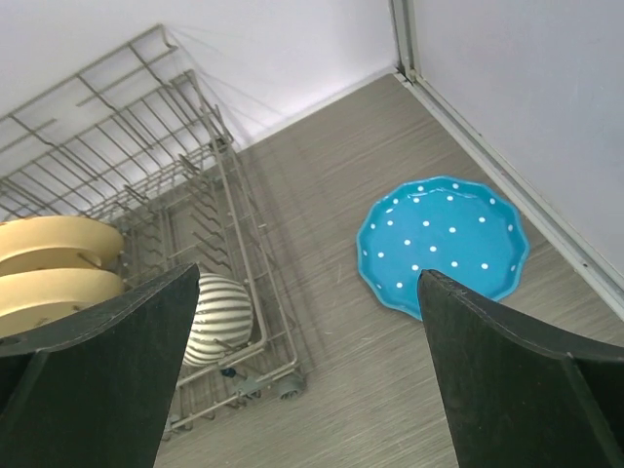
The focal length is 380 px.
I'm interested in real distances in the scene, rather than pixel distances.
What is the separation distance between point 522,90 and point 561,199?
0.135 metres

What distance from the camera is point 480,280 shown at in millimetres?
434

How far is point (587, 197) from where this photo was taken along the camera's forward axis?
400mm

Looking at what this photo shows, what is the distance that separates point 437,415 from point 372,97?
49.9cm

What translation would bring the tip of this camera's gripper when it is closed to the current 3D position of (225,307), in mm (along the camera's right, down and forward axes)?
(-88, 58, 244)

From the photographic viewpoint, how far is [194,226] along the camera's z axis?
0.627 meters

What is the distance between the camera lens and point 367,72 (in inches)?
27.48

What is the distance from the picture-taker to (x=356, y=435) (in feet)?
1.316

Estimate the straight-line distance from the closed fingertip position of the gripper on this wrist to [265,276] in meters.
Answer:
0.390

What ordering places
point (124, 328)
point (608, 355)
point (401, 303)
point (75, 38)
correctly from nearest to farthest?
point (608, 355) → point (124, 328) → point (401, 303) → point (75, 38)

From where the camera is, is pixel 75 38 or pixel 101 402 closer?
pixel 101 402

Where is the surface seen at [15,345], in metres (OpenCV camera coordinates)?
(-0.056, 0.021, 0.070)

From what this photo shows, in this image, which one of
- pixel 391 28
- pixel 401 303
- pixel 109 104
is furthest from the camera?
pixel 391 28

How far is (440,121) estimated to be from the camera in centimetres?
58.2

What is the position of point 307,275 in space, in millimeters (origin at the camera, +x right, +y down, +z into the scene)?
(-8, 56, 517)

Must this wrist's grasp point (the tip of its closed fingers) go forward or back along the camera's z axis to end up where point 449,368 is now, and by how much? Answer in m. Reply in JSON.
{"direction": "back", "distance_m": 0.034}

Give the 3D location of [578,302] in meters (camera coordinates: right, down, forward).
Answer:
(0.282, 0.074, 0.402)

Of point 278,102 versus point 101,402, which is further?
point 278,102

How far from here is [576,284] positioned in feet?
1.350

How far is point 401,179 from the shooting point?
55.0cm

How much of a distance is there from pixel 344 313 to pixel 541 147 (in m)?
0.303

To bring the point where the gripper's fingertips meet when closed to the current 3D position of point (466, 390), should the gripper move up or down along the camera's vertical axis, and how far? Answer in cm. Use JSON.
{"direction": "down", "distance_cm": 2.5}

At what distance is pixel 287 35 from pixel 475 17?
0.286 metres

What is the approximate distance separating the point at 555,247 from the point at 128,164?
67.6 cm

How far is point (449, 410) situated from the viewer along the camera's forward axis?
0.116 metres

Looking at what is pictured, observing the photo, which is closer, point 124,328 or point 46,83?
point 124,328

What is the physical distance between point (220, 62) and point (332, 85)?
20.6 centimetres
